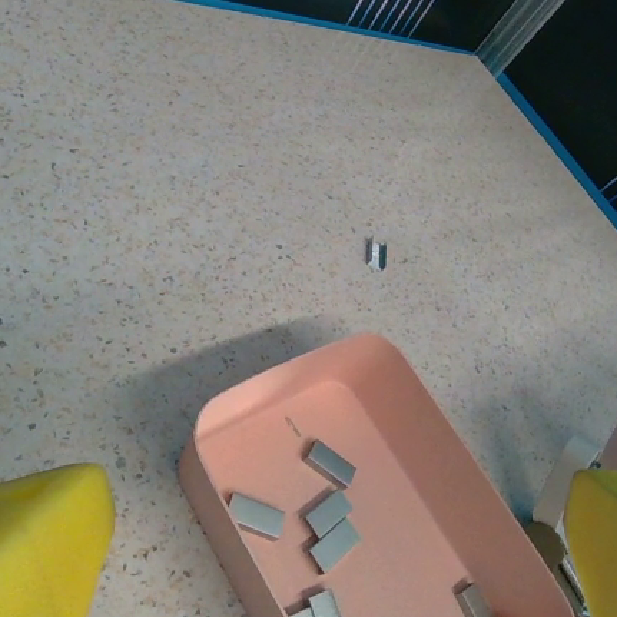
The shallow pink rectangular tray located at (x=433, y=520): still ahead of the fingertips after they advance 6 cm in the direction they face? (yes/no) yes
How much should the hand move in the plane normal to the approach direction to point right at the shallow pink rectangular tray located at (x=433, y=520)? Move the gripper 5.3 cm to the right and 17.5 cm down.
